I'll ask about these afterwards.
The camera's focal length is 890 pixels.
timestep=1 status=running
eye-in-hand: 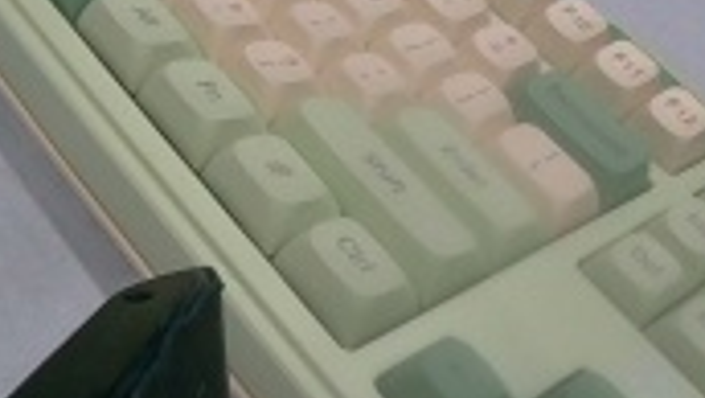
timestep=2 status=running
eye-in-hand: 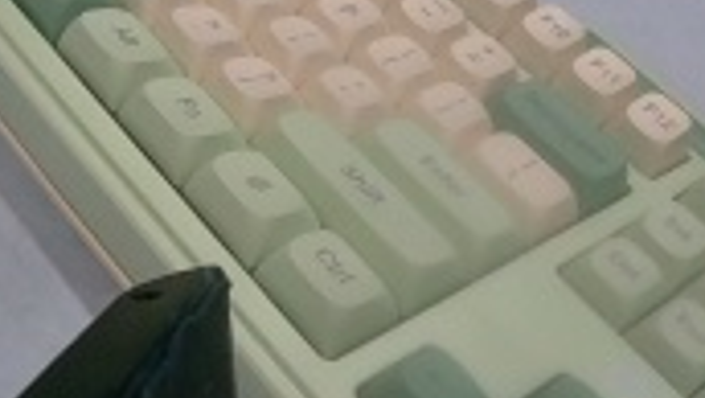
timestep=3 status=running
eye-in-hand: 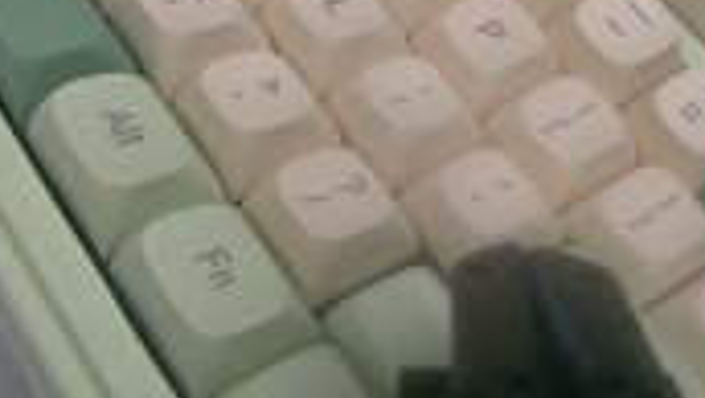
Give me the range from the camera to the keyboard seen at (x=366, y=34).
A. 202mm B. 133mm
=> B. 133mm
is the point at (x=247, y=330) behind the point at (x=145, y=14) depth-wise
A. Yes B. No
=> B. No
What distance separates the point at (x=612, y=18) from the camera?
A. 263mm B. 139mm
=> B. 139mm
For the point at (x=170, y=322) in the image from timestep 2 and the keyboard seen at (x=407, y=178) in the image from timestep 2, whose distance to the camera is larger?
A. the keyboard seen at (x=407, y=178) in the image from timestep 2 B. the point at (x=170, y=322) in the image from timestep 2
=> A. the keyboard seen at (x=407, y=178) in the image from timestep 2
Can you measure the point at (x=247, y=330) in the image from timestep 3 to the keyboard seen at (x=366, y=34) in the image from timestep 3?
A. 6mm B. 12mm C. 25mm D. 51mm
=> D. 51mm
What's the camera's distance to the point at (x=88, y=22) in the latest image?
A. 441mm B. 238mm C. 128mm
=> C. 128mm
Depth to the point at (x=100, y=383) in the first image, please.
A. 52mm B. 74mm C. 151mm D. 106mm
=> B. 74mm
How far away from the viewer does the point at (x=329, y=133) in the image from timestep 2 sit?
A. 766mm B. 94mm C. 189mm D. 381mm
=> C. 189mm
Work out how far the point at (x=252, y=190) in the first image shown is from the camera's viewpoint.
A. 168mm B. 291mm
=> A. 168mm
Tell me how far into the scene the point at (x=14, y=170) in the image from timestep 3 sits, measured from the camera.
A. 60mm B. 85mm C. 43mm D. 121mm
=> D. 121mm
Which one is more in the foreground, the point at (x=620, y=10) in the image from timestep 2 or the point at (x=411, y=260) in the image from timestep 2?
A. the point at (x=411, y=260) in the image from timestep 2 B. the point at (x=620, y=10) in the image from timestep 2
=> A. the point at (x=411, y=260) in the image from timestep 2
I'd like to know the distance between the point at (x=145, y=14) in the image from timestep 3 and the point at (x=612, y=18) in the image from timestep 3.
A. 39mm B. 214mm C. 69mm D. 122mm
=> C. 69mm
